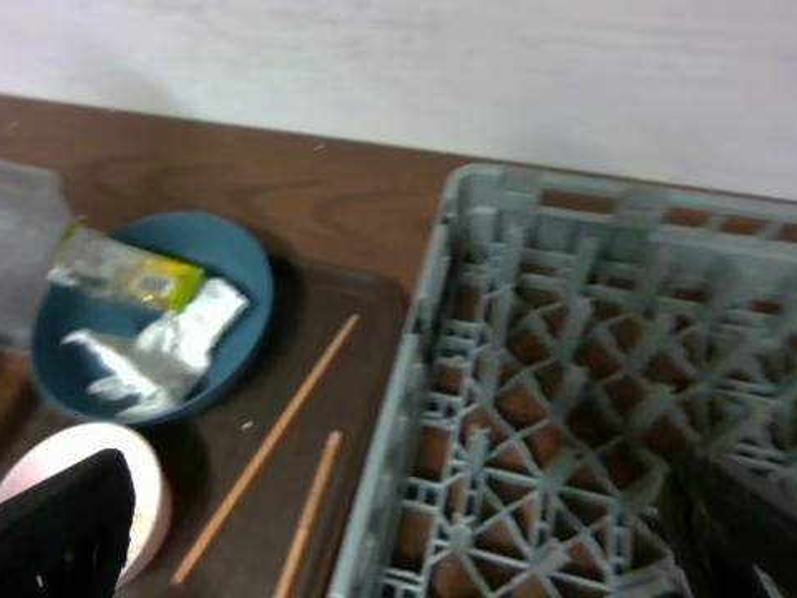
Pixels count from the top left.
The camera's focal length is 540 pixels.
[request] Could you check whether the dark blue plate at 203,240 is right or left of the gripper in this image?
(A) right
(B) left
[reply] B
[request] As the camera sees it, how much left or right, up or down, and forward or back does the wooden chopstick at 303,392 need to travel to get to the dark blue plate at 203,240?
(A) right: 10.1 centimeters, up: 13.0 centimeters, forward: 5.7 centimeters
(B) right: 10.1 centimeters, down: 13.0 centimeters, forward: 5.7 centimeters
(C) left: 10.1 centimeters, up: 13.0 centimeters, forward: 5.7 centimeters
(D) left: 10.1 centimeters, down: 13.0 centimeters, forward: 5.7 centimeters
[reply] C
